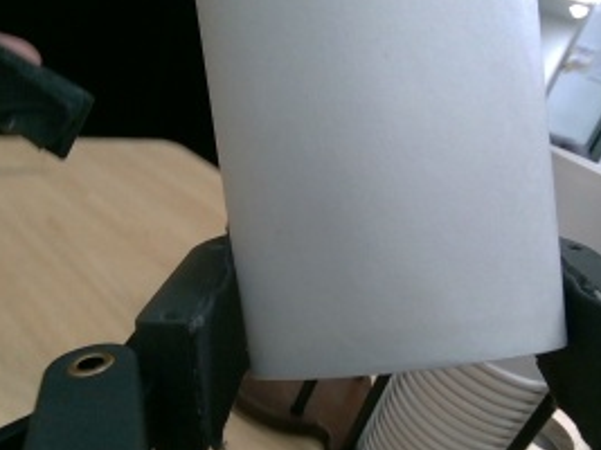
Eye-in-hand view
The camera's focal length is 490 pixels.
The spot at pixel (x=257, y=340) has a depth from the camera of 0.08 meters.
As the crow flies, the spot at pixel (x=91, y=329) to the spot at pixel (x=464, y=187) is 0.29 meters.
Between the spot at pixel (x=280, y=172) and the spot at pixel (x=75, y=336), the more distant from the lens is the spot at pixel (x=75, y=336).
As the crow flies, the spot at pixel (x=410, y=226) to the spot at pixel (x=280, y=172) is 0.02 meters.
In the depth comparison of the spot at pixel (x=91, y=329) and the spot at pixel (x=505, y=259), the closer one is the spot at pixel (x=505, y=259).
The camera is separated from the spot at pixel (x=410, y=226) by 0.07 meters.
